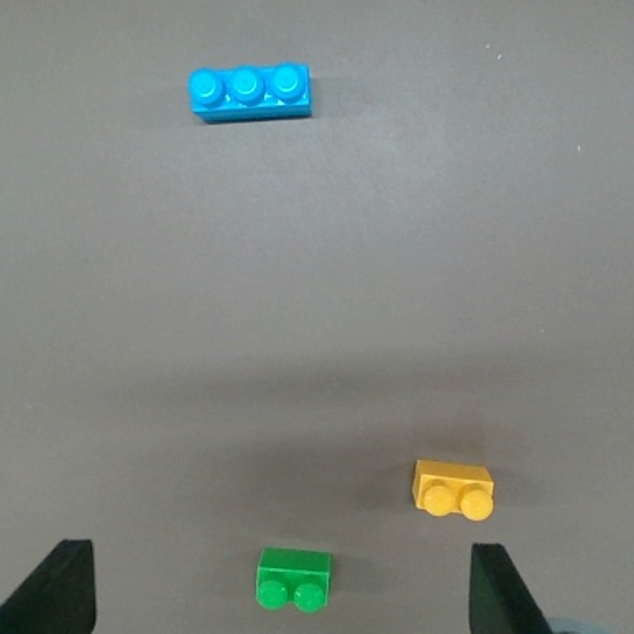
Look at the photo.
> How big is the sideways gap from the hand to the yellow block, and which way?
A: left: 10.9 cm B: right: 10.9 cm
B
> How big is the sideways gap from the hand to the blue three-stud brick located at (248, 91), and which way?
A: right: 4.8 cm B: left: 4.8 cm
B
> How long is a straight line from the fingertips to the green two-stud brick located at (293, 575)?
A: 41.9 cm B: 24.0 cm
A
